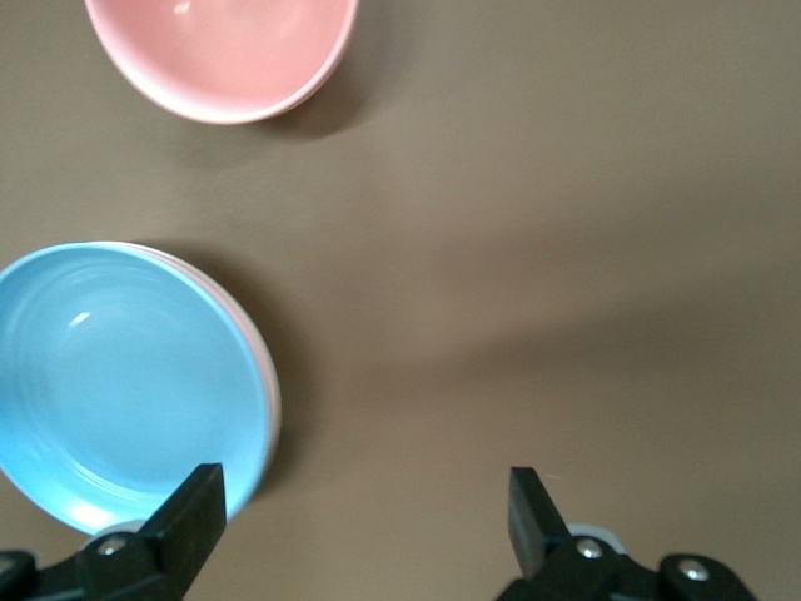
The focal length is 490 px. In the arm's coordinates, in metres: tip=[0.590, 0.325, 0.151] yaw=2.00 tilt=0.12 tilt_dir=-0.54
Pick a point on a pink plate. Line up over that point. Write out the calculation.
Pink plate: pixel (265, 374)
Spot straight below the gripper: (407, 351)
Offset right in the image ≈ -0.082 m
Offset up in the image ≈ -0.006 m
Image right, in the arm's axes = (cos(yaw), sin(yaw)) = (cos(2.00), sin(2.00)) = (-0.416, 0.909)
Image up, in the arm's axes = (-sin(yaw), cos(yaw)) = (-0.909, -0.416)
Move = offset right × image right + offset up × image up = -0.082 × (-0.416, 0.909) + (-0.006) × (-0.909, -0.416) = (0.040, -0.072) m
Target = tip + move = (0.590, 0.325) + (0.040, -0.072) = (0.630, 0.253) m
Distance to move = √(0.040² + (-0.072)²) = 0.082 m
Lined up before the move (within 0.02 m)? 0.082 ≥ 0.02, so no
